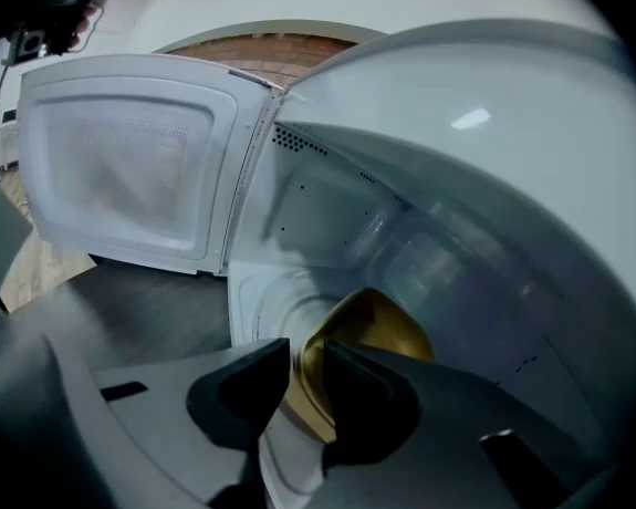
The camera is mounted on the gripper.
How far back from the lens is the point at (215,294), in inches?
The camera is 8.1 inches from the point at (215,294).
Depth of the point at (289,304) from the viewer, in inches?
The depth is 8.0 inches.
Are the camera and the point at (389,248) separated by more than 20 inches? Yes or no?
no
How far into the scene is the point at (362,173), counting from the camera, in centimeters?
20.0 centimeters or so.
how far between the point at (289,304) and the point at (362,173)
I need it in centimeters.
I'd say 19.2 centimeters.
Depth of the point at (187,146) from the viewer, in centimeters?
Close to 12.1 centimeters.
